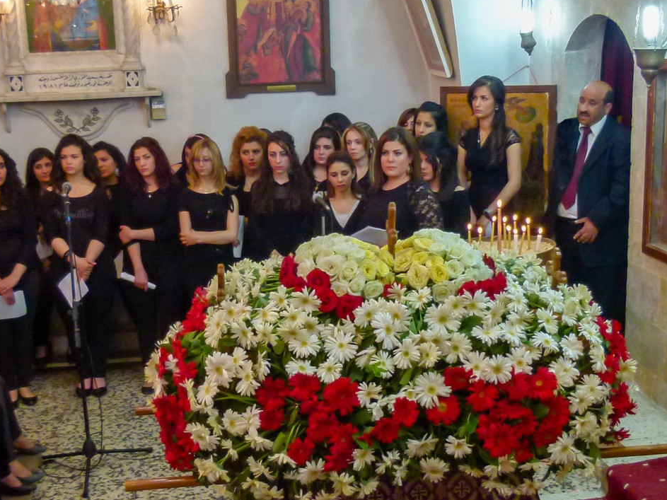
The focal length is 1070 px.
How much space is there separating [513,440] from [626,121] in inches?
193

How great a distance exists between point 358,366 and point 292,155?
13.4ft

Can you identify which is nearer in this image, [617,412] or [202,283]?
[617,412]

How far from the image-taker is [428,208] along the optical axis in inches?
246

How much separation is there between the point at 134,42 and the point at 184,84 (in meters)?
0.55

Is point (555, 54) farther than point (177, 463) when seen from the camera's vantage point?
Yes

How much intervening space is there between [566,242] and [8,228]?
3.74 meters

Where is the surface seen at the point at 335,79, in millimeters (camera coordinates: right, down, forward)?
(18, -1515, 9592)

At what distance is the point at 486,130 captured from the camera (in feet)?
24.7

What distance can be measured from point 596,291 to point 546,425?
386 cm

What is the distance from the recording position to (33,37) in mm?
9087

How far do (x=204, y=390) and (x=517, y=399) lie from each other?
1.01 m

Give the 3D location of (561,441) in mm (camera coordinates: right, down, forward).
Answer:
(744, 625, 3492)

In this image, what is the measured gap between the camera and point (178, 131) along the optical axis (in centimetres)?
943

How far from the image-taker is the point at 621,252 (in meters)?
7.05

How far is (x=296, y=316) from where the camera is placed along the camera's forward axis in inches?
139

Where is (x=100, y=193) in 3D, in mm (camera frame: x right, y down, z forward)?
(-1616, -391, 7417)

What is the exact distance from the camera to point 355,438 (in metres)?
3.43

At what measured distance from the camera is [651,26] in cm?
612

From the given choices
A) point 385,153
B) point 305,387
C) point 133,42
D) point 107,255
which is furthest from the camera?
point 133,42

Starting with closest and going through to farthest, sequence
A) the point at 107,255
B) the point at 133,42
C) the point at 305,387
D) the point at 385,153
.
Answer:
1. the point at 305,387
2. the point at 385,153
3. the point at 107,255
4. the point at 133,42

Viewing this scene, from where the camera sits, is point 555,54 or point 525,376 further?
point 555,54

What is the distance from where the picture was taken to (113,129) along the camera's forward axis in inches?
365
